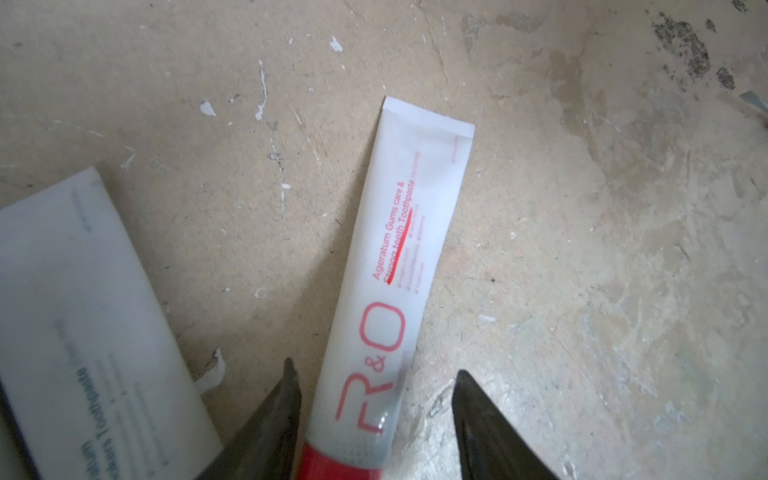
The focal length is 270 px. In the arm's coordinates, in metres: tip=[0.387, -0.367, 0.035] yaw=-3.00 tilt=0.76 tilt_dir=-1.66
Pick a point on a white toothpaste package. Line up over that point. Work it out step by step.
White toothpaste package: pixel (83, 333)
Where the gripper would land: (379, 385)
Offset right in the picture ≈ -0.095 m
Offset up in the picture ≈ 0.019 m
Picture right, in the arm's axes = (cos(yaw), sin(yaw)) = (cos(-3.00), sin(-3.00)) = (-0.990, -0.141)
Picture up, in the arm's axes = (-sin(yaw), cos(yaw)) = (0.141, -0.990)
Move = offset right × picture right + offset up × picture up = -0.095 × (-0.990, -0.141) + 0.019 × (0.141, -0.990) = (0.097, -0.005) m
Goal = tip + move = (0.387, -0.367) + (0.097, -0.005) = (0.484, -0.372) m
Length of the move = √(0.097² + (-0.005)²) = 0.097 m
Lined up already (within 0.02 m)? 0.097 ≥ 0.02, so no
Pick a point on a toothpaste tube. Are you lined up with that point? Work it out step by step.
Toothpaste tube: pixel (399, 258)
Where the gripper would land: (379, 385)
Offset right in the picture ≈ 0.008 m
Offset up in the picture ≈ 0.044 m
Picture right, in the arm's axes = (cos(yaw), sin(yaw)) = (cos(-3.00), sin(-3.00)) = (-0.990, -0.141)
Picture up, in the arm's axes = (-sin(yaw), cos(yaw)) = (0.141, -0.990)
Move = offset right × picture right + offset up × picture up = 0.008 × (-0.990, -0.141) + 0.044 × (0.141, -0.990) = (-0.002, -0.045) m
Goal = tip + move = (0.387, -0.367) + (-0.002, -0.045) = (0.385, -0.412) m
Length of the move = √((-0.002)² + (-0.045)²) = 0.045 m
Lined up (within 0.02 m)? 0.045 ≥ 0.02, so no
